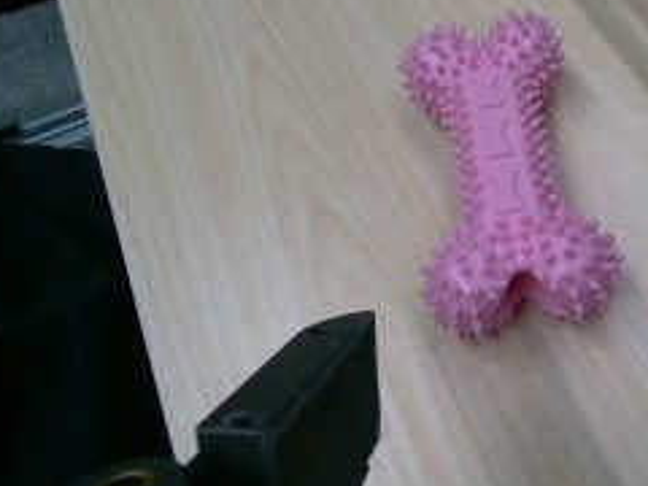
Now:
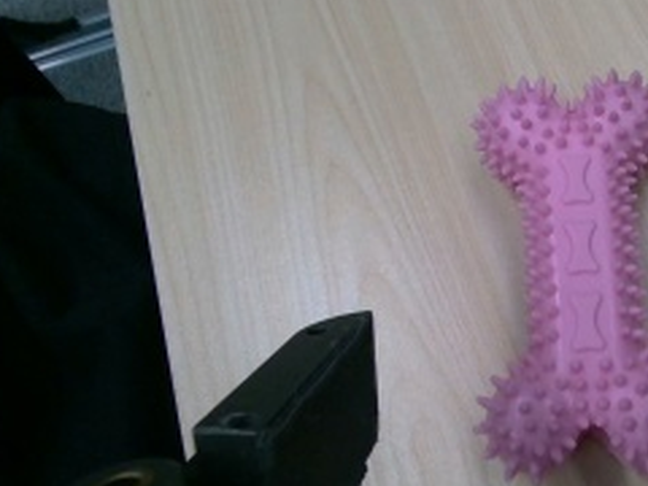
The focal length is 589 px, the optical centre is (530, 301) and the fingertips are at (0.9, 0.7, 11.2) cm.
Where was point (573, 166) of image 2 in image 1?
[484, 80]
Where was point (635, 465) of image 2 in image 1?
[560, 297]
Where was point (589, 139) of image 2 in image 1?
[496, 60]
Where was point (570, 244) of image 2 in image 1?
[487, 136]
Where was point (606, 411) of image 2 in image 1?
[529, 255]
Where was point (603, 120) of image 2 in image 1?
[506, 45]
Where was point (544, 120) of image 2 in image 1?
[456, 50]
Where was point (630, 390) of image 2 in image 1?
[548, 234]
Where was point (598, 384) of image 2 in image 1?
[520, 235]
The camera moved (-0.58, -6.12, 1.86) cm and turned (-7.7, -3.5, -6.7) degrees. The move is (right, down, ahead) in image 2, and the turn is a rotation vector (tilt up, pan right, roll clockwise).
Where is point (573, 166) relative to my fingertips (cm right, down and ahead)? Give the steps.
In image 1: (484, 80)
Lens distortion: small
Without the rotation = (484, 80) rotated by (7.7, 3.5, 6.7) degrees = (551, -17)
Disparity in y = -17 − 166 = -183 px
Pixels from centre = -17 − 301 = -318 px
Depth = (focal length × move down − pixels from centre × move ahead) / disparity = (589 × (-6.12) − (-318) × 1.86) / (-183) = (-3604.68 − (-591.48)) / (-183) = -3013.2 / (-183) = 16.5 cm
Right of the camera = (x − centre x) × depth / focal length = (573 − 530) × 16.5 / 589 = 1.2 cm
Down from the camera = (y − centre y) × depth / focal length = (166 − 301) × 16.5 / 589 = -3.8 cm
From the fingertips = (right, down, depth) − fingertips = (1.2, -3.8, 16.5) − (0.9, 0.7, 11.2) = (0.3, -4.5, 5.3) cm
Is that point where the fingertips would close? no
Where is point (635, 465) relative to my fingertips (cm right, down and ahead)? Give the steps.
In image 1: (560, 297)
Lens distortion: small
Without the rotation = (560, 297) rotated by (7.7, 3.5, 6.7) degrees = (602, 223)
Disparity in y = 223 − 465 = -242 px
Pixels from centre = 223 − 301 = -78 px
Depth = (focal length × move down − pixels from centre × move ahead) / disparity = (589 × (-6.12) − (-78) × 1.86) / (-242) = (-3604.68 − (-145.08)) / (-242) = -3459.6 / (-242) = 14.3 cm
Right of the camera = (x − centre x) × depth / focal length = (635 − 530) × 14.3 / 589 = 2.5 cm
Down from the camera = (y − centre y) × depth / focal length = (465 − 301) × 14.3 / 589 = 4.0 cm
From the fingertips = (right, down, depth) − fingertips = (2.5, 4.0, 14.3) − (0.9, 0.7, 11.2) = (1.6, 3.3, 3.1) cm
Is that point where the fingertips would close? no
